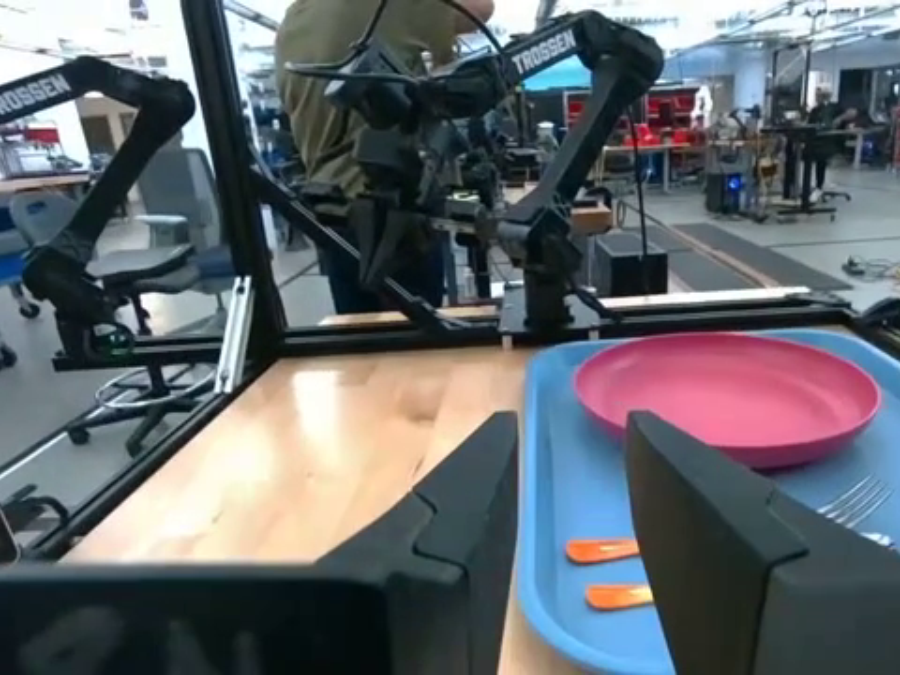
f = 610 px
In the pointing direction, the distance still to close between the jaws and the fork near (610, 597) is 16.0 cm.
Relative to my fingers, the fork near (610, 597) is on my right.
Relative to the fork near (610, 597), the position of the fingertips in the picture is higher.
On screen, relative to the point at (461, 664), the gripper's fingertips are higher.
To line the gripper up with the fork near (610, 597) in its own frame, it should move 3.5 cm right and 18.8 cm down.
